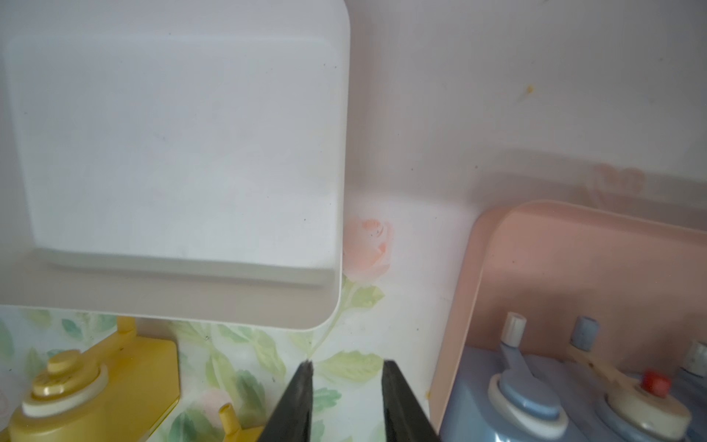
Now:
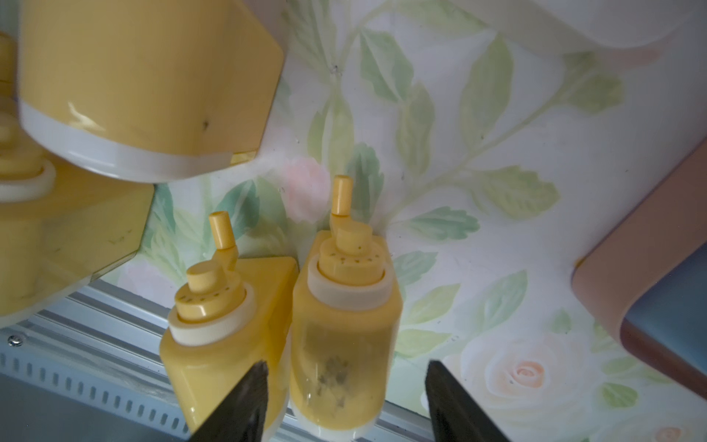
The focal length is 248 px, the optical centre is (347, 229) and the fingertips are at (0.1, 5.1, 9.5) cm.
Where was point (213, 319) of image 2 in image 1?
out of view
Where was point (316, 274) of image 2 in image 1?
out of view
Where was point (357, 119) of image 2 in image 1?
[230, 358]
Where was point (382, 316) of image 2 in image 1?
out of view
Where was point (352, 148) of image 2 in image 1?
[235, 374]
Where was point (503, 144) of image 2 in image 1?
[325, 342]
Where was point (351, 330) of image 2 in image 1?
out of view
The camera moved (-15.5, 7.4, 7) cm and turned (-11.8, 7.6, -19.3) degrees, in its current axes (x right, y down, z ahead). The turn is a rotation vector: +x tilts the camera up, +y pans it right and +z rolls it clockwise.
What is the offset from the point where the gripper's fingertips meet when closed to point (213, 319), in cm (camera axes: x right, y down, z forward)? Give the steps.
In image 1: out of view, so can't triangulate
Depth by eye ≈ 9.9 cm
Right of the camera ≈ -5.3 cm
Down from the camera ≈ 3.3 cm
Offset = (right, down, depth) − fingertips = (-5.3, 3.3, 9.9) − (0.1, 5.1, 9.5) = (-5.4, -1.8, 0.4) cm
Would closing now pinch that exact spot? no
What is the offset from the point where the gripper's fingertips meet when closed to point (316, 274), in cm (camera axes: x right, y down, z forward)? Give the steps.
In image 1: out of view, so can't triangulate
Depth by eye ≈ 9.5 cm
Right of the camera = (x − centre x) × depth / focal length = (316 − 347) × 9.5 / 248 = -1.2 cm
Down from the camera = (y − centre y) × depth / focal length = (274 − 229) × 9.5 / 248 = 1.7 cm
Offset = (right, down, depth) − fingertips = (-1.2, 1.7, 9.5) − (0.1, 5.1, 9.5) = (-1.3, -3.4, 0.0) cm
Would closing now pinch that exact spot? no
